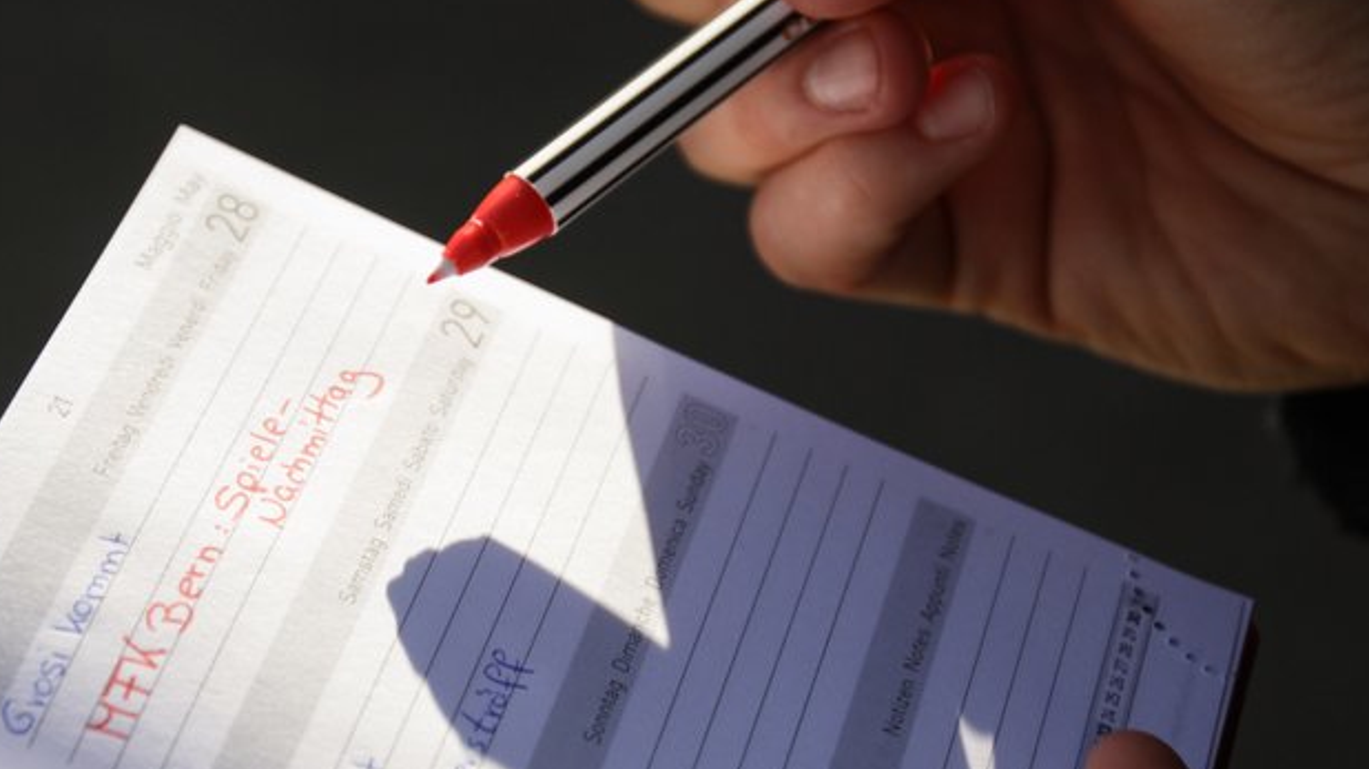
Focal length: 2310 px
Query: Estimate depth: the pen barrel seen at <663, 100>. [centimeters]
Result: 32.0 cm
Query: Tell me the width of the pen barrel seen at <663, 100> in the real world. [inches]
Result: 0.4 in
